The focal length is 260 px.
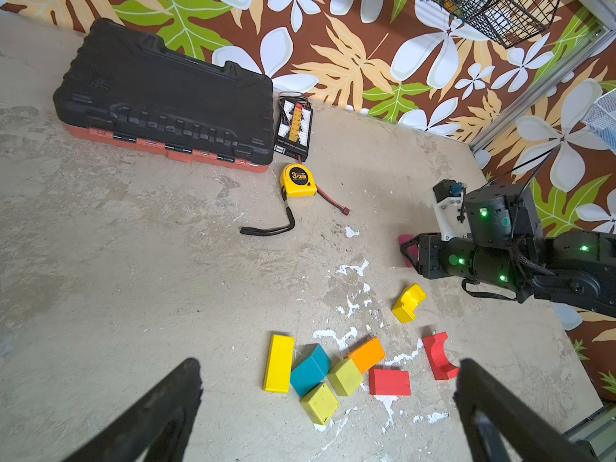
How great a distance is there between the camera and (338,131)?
590 mm

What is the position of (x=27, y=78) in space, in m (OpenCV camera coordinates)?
(-0.384, -0.197, 0.390)

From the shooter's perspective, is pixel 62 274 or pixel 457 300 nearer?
pixel 62 274

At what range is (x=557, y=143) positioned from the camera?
642mm

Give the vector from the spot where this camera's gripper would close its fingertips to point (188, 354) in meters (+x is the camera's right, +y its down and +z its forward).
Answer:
(-0.141, 0.081, 0.213)

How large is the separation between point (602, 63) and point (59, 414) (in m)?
1.12

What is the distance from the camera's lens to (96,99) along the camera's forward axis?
0.34 meters

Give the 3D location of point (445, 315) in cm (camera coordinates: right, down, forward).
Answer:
(25.7, 14.6, 46.2)

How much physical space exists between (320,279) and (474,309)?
0.33 m

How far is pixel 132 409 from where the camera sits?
7.3 cm

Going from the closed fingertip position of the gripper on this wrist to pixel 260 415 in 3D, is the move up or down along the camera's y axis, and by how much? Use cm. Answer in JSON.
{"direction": "down", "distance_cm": 14.8}

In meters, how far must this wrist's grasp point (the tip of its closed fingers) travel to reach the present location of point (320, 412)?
0.25

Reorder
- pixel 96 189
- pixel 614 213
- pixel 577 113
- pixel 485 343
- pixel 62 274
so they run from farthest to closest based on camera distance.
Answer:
pixel 577 113 → pixel 614 213 → pixel 485 343 → pixel 96 189 → pixel 62 274

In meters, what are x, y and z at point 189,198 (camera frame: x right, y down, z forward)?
(-0.170, -0.044, 0.391)

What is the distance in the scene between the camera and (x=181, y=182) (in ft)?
1.31

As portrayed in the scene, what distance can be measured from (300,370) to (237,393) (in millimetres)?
75

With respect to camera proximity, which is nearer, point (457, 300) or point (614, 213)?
point (457, 300)

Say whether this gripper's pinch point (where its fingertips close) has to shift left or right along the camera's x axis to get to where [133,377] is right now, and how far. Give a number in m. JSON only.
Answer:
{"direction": "left", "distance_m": 0.185}

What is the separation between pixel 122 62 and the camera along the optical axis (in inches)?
15.19

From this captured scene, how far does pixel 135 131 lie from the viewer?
0.36 meters

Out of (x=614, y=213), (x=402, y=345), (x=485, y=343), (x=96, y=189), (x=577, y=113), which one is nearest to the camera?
(x=96, y=189)

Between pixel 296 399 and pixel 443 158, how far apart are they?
2.259 feet

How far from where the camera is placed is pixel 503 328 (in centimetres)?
49.9

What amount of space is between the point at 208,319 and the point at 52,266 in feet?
0.55

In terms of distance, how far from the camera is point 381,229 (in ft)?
1.64

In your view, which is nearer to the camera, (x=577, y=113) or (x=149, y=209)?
(x=149, y=209)

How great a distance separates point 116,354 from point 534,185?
3.189ft
